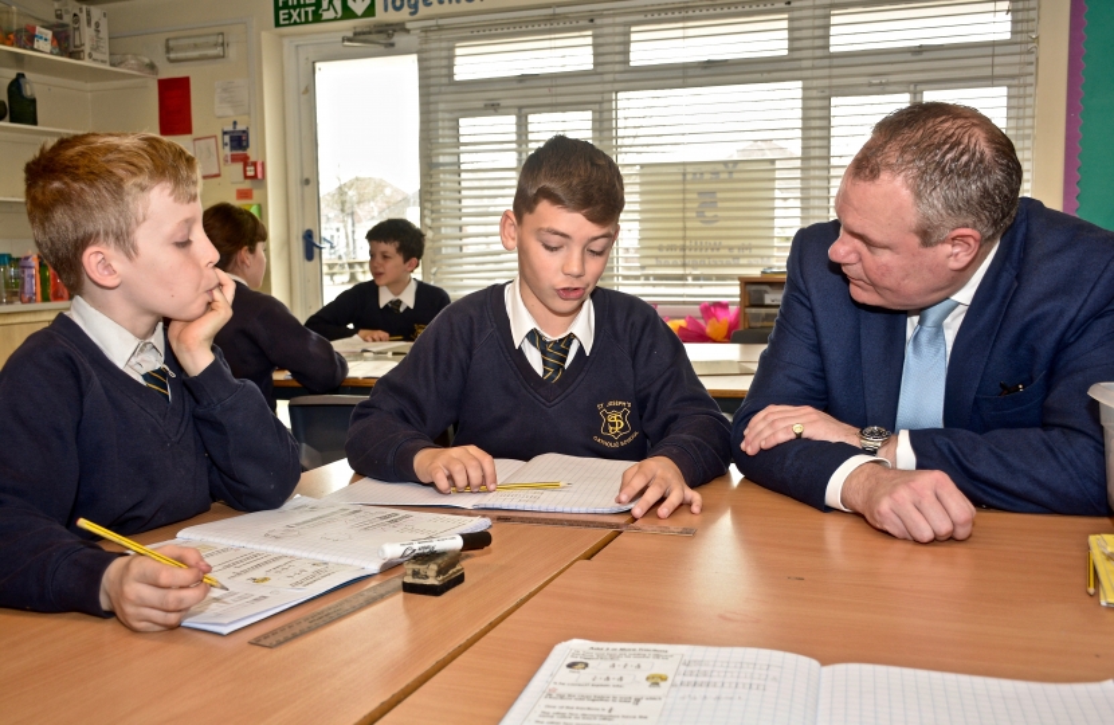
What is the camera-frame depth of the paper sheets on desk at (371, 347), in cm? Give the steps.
Edges: (331, 344), (412, 345)
True size parallel to the image plane ≈ 32.2 cm
Size in pixels = √((412 - 331)² + (345 - 344)²) = 81 px
Focal length ≈ 970 px
Distance = focal length · true size / size in pixels = 970 · 32.2 / 81 = 385.6 cm
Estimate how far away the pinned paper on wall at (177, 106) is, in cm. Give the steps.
Edges: (173, 77), (176, 135)
True size parallel to the image plane ≈ 35.5 cm
Size in pixels = √((176 - 173)² + (135 - 77)²) = 58 px
Distance = focal length · true size / size in pixels = 970 · 35.5 / 58 = 593.7 cm
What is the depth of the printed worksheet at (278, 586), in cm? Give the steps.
Edges: (158, 544), (372, 574)
True size parallel to the image plane ≈ 23.2 cm
Size in pixels = √((372 - 158)² + (574 - 544)²) = 216 px
Distance = focal length · true size / size in pixels = 970 · 23.2 / 216 = 104.2 cm
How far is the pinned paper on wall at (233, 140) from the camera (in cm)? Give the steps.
Edges: (235, 121), (235, 163)
True size parallel to the image plane ≈ 24.6 cm
Size in pixels = 163 - 121 = 42 px
Distance = focal length · true size / size in pixels = 970 · 24.6 / 42 = 568.1 cm
